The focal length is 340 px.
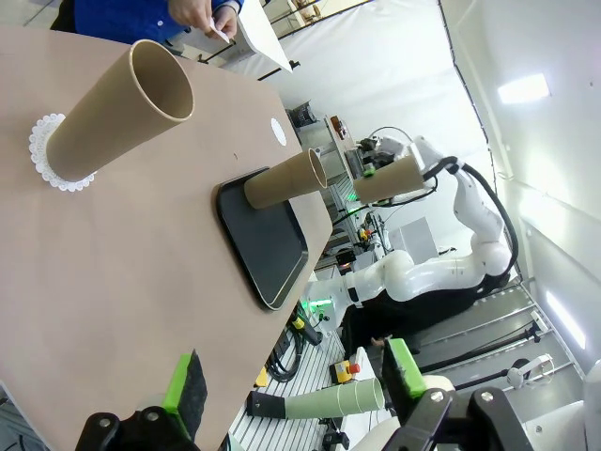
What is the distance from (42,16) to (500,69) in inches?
150.59

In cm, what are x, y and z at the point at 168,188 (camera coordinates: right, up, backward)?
(-18.6, 6.4, -47.5)

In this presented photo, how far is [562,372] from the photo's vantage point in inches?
92.05

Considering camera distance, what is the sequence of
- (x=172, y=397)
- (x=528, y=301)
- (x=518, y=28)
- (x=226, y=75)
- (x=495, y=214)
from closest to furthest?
(x=172, y=397) → (x=226, y=75) → (x=495, y=214) → (x=518, y=28) → (x=528, y=301)

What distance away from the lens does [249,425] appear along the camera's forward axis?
66.9 centimetres

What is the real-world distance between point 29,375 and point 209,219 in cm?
38.4

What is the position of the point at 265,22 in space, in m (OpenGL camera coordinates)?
(-0.159, 1.103, -1.558)

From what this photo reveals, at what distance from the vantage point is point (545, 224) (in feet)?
9.635

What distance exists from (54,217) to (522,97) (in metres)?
3.427

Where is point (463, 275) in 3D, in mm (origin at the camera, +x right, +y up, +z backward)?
(560, -147, -1037)

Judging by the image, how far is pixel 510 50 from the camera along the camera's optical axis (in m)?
2.391

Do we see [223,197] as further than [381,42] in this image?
No

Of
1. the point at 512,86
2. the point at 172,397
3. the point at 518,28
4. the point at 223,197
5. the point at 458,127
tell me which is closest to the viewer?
the point at 172,397

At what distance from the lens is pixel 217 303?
49.9 cm

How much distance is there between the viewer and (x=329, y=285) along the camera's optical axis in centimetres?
118.7

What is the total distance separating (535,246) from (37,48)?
444.8 centimetres

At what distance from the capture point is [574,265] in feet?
8.202

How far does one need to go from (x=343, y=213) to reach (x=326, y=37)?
1.687 m

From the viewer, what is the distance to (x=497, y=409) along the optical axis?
0.242 ft

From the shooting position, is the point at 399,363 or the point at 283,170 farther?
the point at 283,170

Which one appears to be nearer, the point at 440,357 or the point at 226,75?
the point at 226,75

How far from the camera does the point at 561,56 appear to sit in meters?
1.695

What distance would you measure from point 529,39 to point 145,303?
314.8 centimetres
